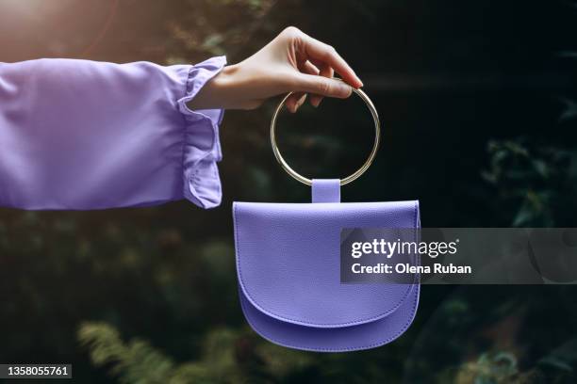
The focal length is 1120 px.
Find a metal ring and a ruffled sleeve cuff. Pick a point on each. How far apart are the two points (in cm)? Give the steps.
Metal ring: pixel (347, 178), depth ≈ 107.5 cm
Ruffled sleeve cuff: pixel (202, 139), depth ≈ 113.1 cm
Difference across the image ≈ 14.9 cm
Depth difference = 113.1 - 107.5 = 5.6 cm
Straight-line distance = √(difference across the image² + depth difference²) = √(14.9² + 5.6²) = 15.9 cm
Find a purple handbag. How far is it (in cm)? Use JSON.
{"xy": [312, 267], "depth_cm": 107.3}
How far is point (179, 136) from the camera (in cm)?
113.3
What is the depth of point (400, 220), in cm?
107.2
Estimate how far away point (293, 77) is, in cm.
108.8
